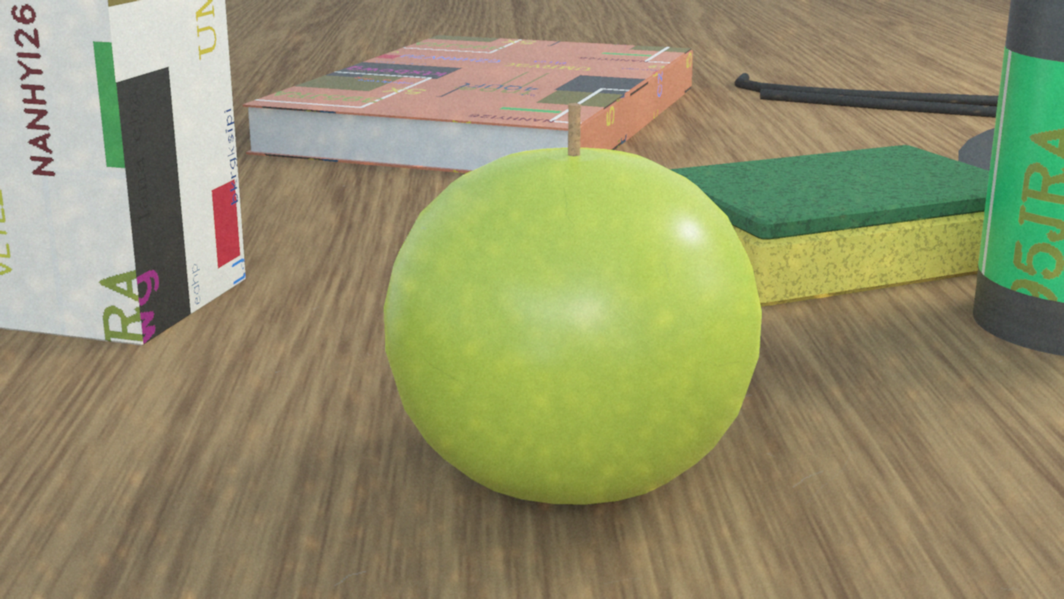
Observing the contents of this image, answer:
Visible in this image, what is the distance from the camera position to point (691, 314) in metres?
0.242

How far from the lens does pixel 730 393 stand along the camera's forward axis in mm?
254

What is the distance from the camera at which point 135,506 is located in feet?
0.899

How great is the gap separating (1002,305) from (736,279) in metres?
0.142

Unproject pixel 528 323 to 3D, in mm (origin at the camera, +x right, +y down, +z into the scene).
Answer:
(-1, 4, 237)

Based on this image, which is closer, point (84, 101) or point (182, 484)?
point (182, 484)

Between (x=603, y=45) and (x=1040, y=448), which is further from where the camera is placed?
(x=603, y=45)

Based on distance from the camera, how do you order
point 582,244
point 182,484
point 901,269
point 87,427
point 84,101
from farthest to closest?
1. point 901,269
2. point 84,101
3. point 87,427
4. point 182,484
5. point 582,244

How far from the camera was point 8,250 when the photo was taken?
1.186ft

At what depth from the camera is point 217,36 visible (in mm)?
381

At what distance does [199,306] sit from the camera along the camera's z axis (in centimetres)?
38.6

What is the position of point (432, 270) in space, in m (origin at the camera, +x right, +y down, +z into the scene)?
(-0.019, -0.006, 0.249)

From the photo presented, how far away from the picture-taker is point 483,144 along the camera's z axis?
538mm

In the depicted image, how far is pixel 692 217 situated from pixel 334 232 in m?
0.233

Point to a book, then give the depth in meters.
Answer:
(470, 102), 0.573 meters

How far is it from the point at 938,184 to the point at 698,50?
1.473 feet

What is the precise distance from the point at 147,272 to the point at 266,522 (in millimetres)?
116

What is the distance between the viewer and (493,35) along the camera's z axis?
91.3 centimetres
